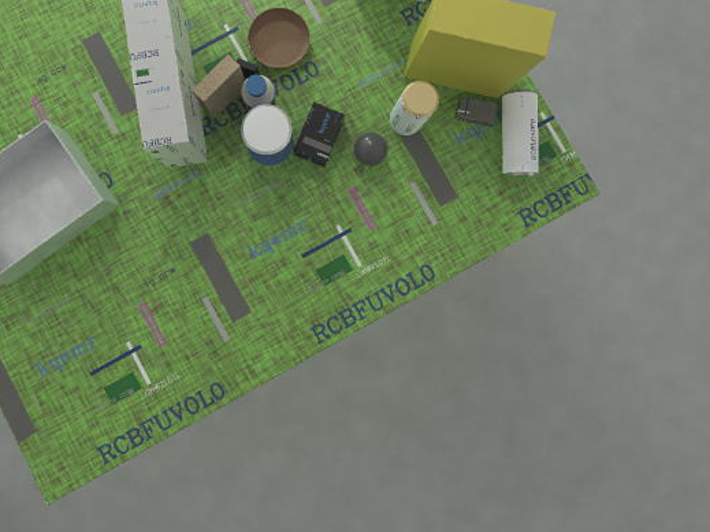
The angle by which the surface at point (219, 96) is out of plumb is 1°.
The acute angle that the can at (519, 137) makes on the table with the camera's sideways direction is 89°.
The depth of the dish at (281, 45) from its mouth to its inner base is 23 mm.
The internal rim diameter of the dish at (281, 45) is 98 mm.
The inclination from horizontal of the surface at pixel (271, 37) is 0°.
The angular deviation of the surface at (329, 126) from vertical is 90°.
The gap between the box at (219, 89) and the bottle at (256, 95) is 11 mm.
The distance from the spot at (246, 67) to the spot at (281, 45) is 89 mm.
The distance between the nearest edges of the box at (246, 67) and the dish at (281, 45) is 13 mm.
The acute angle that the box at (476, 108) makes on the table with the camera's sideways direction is 12°.
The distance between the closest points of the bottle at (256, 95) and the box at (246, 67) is 12 mm.
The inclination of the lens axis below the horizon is 85°.
